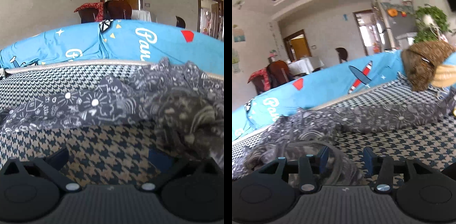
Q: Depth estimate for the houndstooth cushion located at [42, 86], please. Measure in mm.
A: About 371 millimetres
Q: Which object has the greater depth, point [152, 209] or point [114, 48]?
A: Point [114, 48]
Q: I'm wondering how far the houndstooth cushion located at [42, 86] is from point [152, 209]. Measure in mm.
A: About 430 millimetres
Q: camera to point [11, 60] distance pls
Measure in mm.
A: About 523 millimetres
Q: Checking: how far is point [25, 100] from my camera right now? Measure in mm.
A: About 325 millimetres
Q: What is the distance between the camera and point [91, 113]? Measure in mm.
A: About 226 millimetres
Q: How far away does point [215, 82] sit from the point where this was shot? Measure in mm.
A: About 308 millimetres
